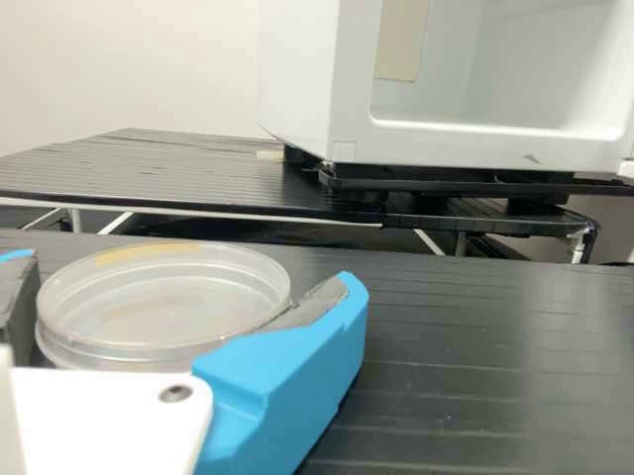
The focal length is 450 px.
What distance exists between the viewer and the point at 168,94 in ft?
3.119

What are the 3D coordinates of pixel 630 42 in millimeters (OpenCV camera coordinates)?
(294, -183, 417)

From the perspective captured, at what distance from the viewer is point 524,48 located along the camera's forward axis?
0.557 m

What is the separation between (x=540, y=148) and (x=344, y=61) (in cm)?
20.0

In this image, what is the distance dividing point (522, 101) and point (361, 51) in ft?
1.051

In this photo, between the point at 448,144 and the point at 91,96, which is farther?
the point at 91,96

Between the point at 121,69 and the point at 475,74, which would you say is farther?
the point at 121,69

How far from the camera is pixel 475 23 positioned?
0.628m

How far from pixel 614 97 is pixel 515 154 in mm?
130

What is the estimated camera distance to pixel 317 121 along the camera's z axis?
1.231 ft

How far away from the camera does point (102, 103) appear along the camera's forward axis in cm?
94.9

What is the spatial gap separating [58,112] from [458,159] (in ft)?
2.926

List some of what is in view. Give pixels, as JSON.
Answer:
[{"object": "petri dish", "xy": [163, 297]}]

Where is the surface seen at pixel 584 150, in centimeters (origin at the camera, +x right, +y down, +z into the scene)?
(24.7, -7.9, 41.4)

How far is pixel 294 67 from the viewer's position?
0.441m

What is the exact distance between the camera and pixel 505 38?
590 mm

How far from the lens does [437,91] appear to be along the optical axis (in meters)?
0.656

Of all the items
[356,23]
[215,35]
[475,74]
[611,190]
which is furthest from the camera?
[215,35]
